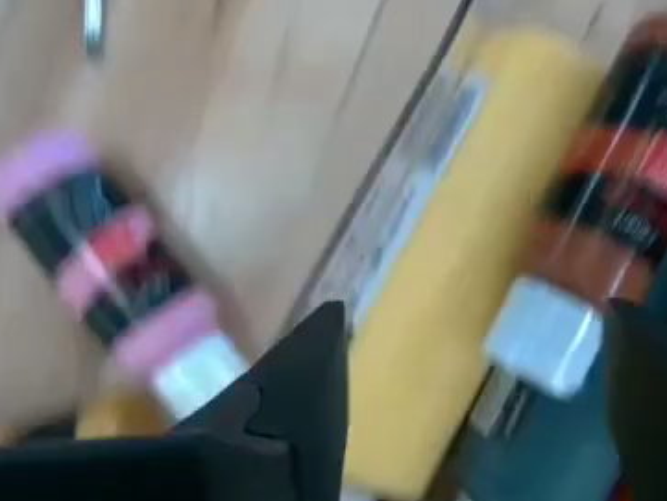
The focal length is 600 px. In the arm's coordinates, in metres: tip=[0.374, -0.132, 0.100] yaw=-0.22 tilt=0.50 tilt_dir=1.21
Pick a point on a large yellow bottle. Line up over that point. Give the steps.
Large yellow bottle: pixel (449, 244)
Spot straight below the gripper: (438, 330)
Error right in the picture: about 0.004 m
Error up in the picture: about 0.023 m
Picture right, in the arm's axes = (cos(yaw), sin(yaw)) = (cos(-0.22), sin(-0.22)) = (0.976, -0.218)
Picture up, in the arm's axes = (-sin(yaw), cos(yaw)) = (0.218, 0.976)
Move = error right * picture right + error up * picture up = 0.004 * (0.976, -0.218) + 0.023 * (0.218, 0.976) = (0.009, 0.022) m
New position = tip + move = (0.374, -0.132) + (0.009, 0.022) = (0.383, -0.110) m
Length of the move = sqrt(0.009^2 + 0.022^2) = 0.024 m
Lined up already (within 0.02 m)? 0.024 >= 0.02, so no
